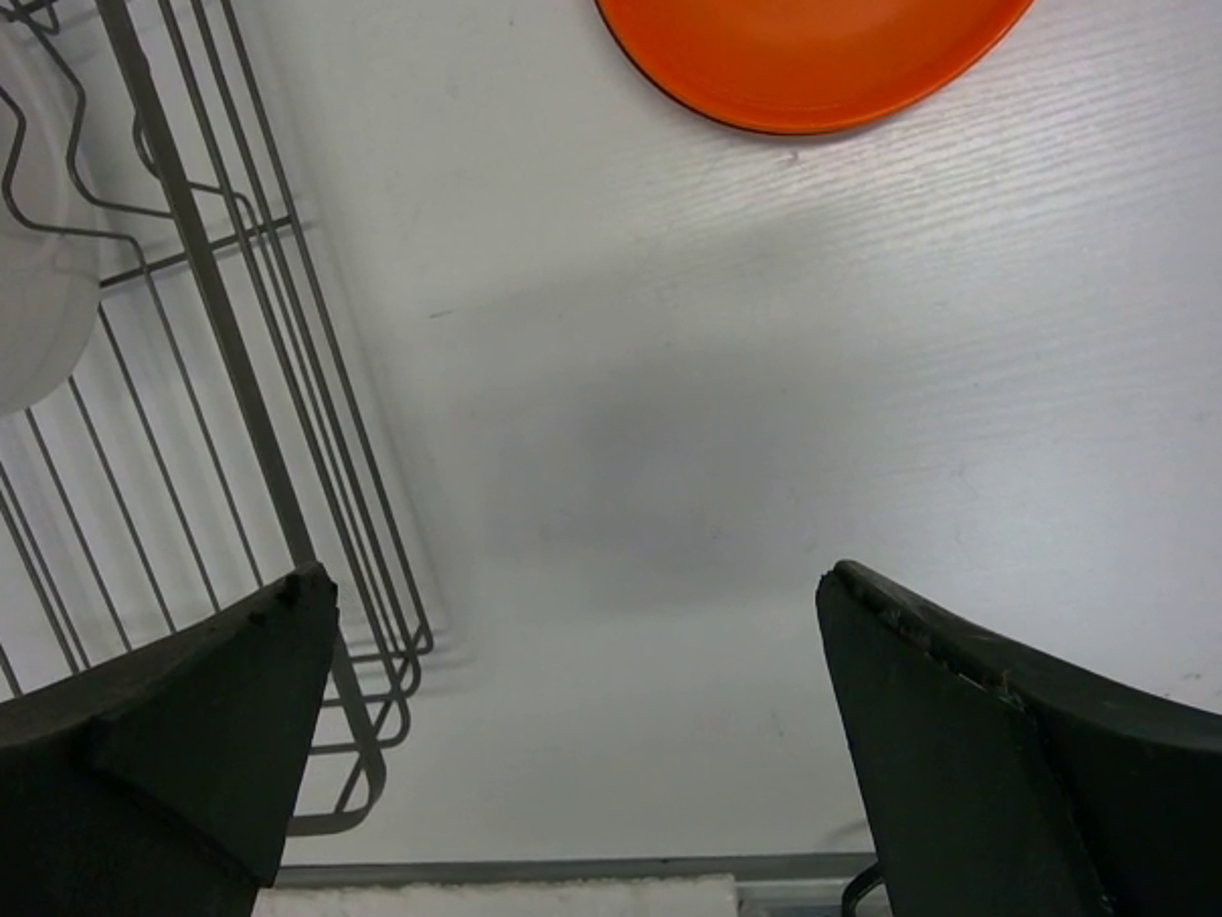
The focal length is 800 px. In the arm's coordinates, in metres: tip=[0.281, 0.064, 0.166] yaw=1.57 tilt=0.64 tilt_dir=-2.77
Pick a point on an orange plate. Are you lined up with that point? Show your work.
Orange plate: at (773, 47)
Where the gripper would land if lowered straight down: (691, 408)
Offset right in the picture ≈ 0.026 m
Offset up in the picture ≈ 0.124 m
Picture right, in the arm's axes = (cos(yaw), sin(yaw)) = (cos(1.57), sin(1.57)) = (0.001, 1.000)
Picture up, in the arm's axes = (-sin(yaw), cos(yaw)) = (-1.000, 0.001)
Move = offset right × picture right + offset up × picture up = 0.026 × (0.001, 1.000) + 0.124 × (-1.000, 0.001) = (-0.124, 0.026) m
Goal = tip + move = (0.281, 0.064) + (-0.124, 0.026) = (0.157, 0.090) m
Distance to move = √((-0.124)² + 0.026²) = 0.127 m
Lined up (within 0.02 m)? 0.127 ≥ 0.02, so no
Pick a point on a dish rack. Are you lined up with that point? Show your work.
Dish rack: at (203, 458)
Where the gripper would land if lowered straight down: (691, 408)
Offset right in the picture ≈ -0.224 m
Offset up in the picture ≈ -0.032 m
Picture right, in the arm's axes = (cos(yaw), sin(yaw)) = (cos(1.57), sin(1.57)) = (0.001, 1.000)
Picture up, in the arm's axes = (-sin(yaw), cos(yaw)) = (-1.000, 0.001)
Move = offset right × picture right + offset up × picture up = -0.224 × (0.001, 1.000) + (-0.032) × (-1.000, 0.001) = (0.032, -0.224) m
Goal = tip + move = (0.281, 0.064) + (0.032, -0.224) = (0.313, -0.160) m
Distance to move = √(0.032² + (-0.224)²) = 0.226 m
Lined up (within 0.02 m)? 0.226 ≥ 0.02, so no
